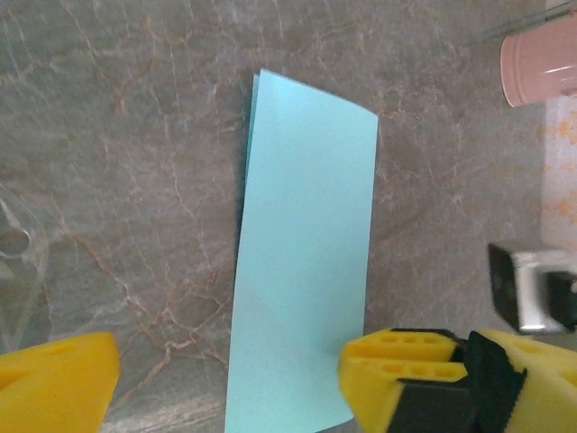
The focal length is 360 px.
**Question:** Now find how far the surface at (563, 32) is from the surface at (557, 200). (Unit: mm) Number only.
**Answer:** 330

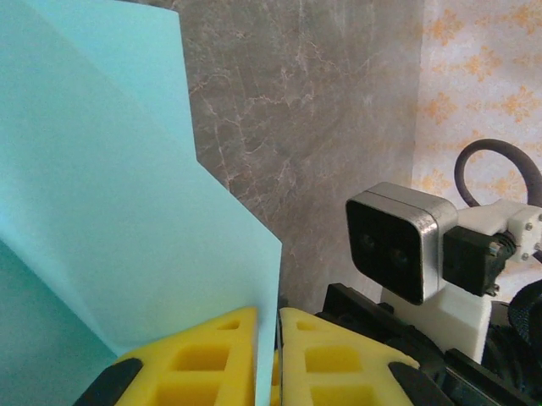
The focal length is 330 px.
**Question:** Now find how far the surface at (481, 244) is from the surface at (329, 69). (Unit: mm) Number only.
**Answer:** 136

